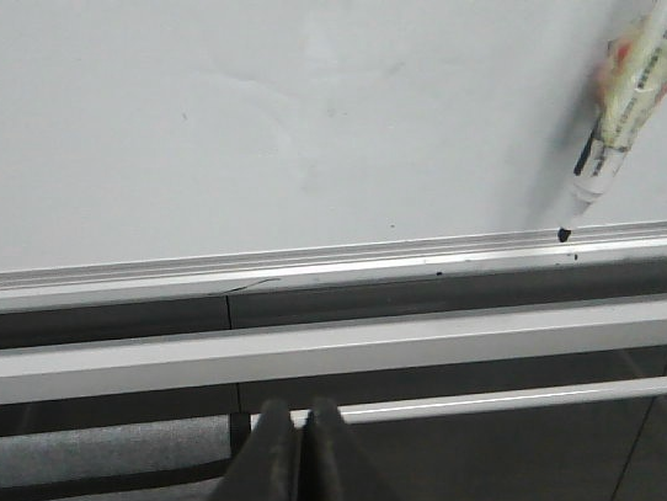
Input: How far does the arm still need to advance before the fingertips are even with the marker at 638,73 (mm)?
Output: 130 mm.
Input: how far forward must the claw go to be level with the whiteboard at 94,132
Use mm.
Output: 138 mm.
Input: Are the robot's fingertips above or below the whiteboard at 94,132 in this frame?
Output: Below.
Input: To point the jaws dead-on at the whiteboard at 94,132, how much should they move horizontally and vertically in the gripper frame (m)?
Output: Left by 0.075 m and up by 0.040 m.
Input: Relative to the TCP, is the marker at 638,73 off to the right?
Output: Yes.
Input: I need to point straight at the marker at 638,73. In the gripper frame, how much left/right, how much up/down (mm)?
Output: Right by 123 mm and up by 61 mm.
